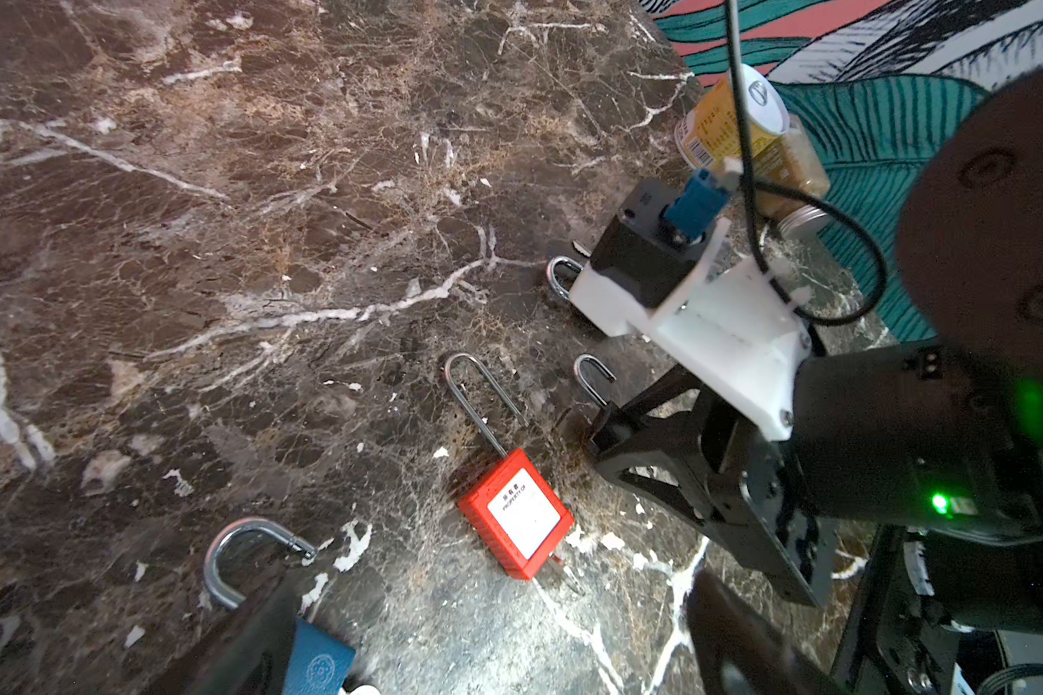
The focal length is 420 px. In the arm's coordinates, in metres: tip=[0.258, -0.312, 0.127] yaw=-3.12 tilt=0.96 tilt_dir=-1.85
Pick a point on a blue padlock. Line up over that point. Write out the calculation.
Blue padlock: at (310, 674)
Spot straight below the gripper: (386, 582)
Gap right in the picture ≈ -0.028 m
Gap up in the picture ≈ -0.028 m
Picture right, in the arm's axes = (cos(yaw), sin(yaw)) = (cos(-3.12), sin(-3.12)) = (-1.000, -0.022)
Picture up, in the arm's axes = (-sin(yaw), cos(yaw)) = (0.022, -1.000)
Move = gap right * picture right + gap up * picture up = -0.028 * (-1.000, -0.022) + (-0.028) * (0.022, -1.000) = (0.027, 0.029) m
New position = tip + move = (0.258, -0.312) + (0.027, 0.029) = (0.285, -0.283) m
Distance to move = sqrt(0.027^2 + 0.029^2) = 0.040 m
Already lined up (within 0.02 m)? 0.040 >= 0.02, so no
